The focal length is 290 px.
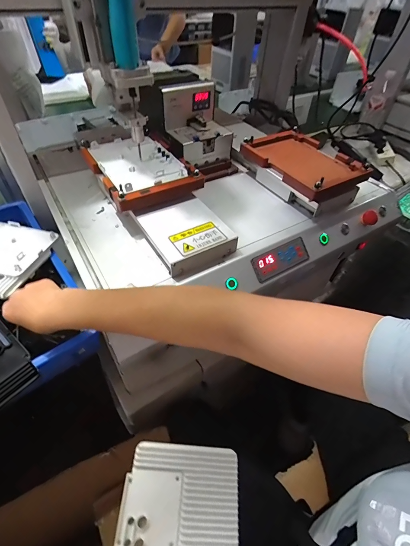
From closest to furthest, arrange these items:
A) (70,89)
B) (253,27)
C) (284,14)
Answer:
(284,14) → (253,27) → (70,89)

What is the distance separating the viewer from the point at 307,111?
110.0 cm

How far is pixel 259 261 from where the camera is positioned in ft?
1.546

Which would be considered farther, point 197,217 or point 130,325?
point 197,217

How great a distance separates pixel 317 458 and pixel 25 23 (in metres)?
1.923

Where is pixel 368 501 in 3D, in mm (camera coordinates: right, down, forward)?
(146, 203, 254)

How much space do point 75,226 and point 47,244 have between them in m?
0.085

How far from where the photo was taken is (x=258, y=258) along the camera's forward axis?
18.57 inches

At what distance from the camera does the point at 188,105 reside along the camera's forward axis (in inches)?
22.74

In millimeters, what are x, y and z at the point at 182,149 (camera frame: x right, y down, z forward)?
(-44, -242, 560)

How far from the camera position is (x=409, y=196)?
69.3 cm

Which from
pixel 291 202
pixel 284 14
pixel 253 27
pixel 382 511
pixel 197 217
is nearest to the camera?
pixel 382 511

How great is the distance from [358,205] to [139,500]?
0.600 m

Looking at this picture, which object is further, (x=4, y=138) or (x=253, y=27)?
(x=253, y=27)

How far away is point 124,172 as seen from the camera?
1.654ft

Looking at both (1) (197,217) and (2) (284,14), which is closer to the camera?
(1) (197,217)

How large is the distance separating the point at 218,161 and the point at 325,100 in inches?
39.22

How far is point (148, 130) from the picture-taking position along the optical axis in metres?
0.598

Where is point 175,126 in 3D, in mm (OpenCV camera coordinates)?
(-60, -304, 590)

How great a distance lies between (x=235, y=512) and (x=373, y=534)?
0.156 metres

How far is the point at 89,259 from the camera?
17.58 inches

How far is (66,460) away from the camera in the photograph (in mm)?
787

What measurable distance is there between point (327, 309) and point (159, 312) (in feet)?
0.541
